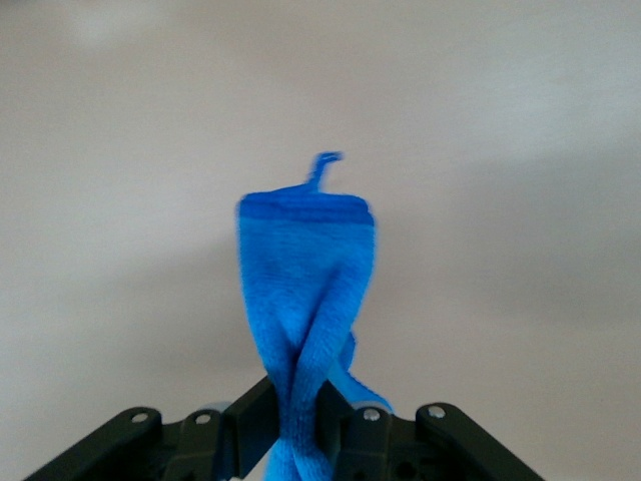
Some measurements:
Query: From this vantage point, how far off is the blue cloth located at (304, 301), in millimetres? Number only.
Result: 135
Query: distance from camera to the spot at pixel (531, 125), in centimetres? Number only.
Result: 35.8
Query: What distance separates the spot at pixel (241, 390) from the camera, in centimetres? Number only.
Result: 48.6
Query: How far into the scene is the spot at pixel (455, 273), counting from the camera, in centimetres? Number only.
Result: 39.9
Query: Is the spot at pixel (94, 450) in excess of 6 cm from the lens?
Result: yep
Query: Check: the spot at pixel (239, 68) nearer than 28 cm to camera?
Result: nope
